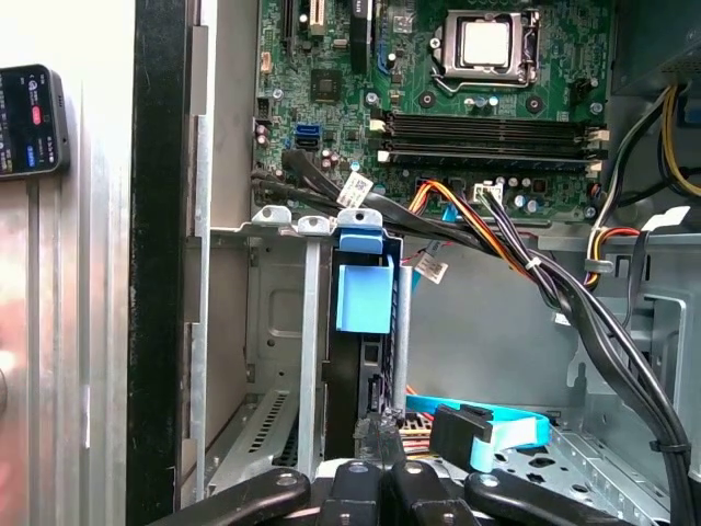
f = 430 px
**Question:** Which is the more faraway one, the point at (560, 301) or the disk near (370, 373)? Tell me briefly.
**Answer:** The point at (560, 301) is the more distant one.

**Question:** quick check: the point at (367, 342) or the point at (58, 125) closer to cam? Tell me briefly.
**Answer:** It's the point at (367, 342).

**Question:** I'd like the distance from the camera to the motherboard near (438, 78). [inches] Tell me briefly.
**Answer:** Estimated at 11.8 inches.

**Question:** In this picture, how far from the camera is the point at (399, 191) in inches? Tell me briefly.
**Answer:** Roughly 12.0 inches.

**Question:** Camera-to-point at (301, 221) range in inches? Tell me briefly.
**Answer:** Around 6.6 inches.

